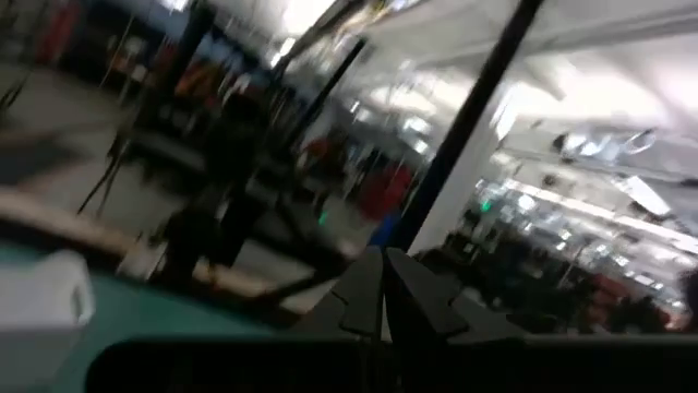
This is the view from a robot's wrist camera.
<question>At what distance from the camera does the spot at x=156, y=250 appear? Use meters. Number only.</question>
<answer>0.662</answer>
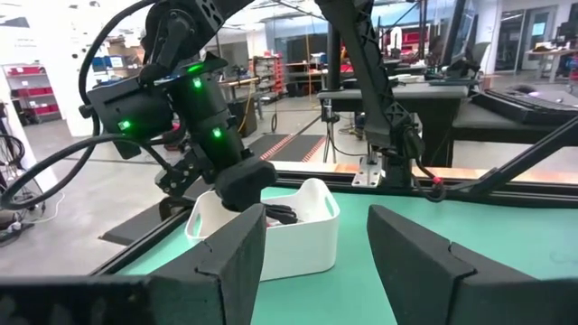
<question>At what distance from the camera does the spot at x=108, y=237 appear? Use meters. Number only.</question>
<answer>2.084</answer>
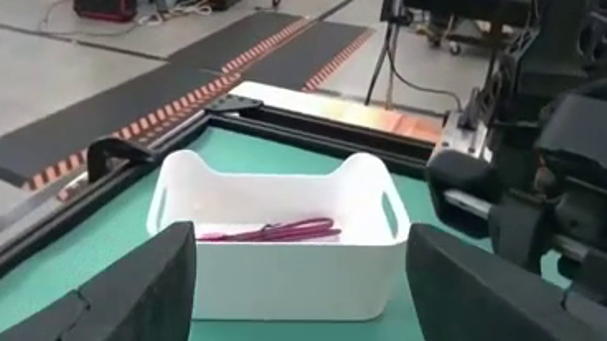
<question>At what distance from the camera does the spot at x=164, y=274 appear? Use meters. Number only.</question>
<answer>0.081</answer>
